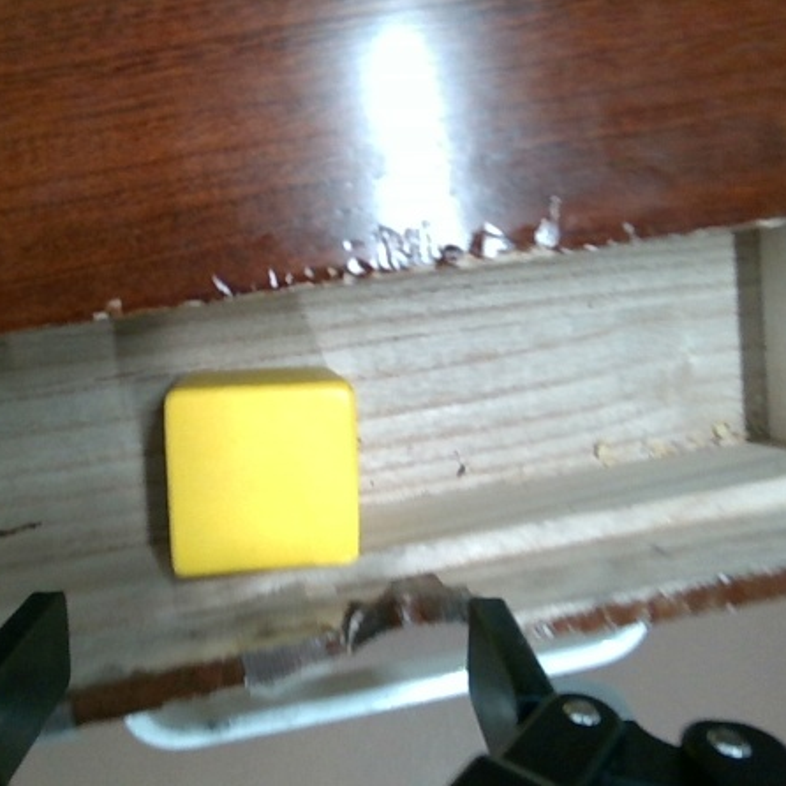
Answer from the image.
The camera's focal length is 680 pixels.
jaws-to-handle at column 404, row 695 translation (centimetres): 4 right / 4 down / 3 forward
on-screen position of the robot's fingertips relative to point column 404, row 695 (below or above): above
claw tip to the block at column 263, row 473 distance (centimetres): 3
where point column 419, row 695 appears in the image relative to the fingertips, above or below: below
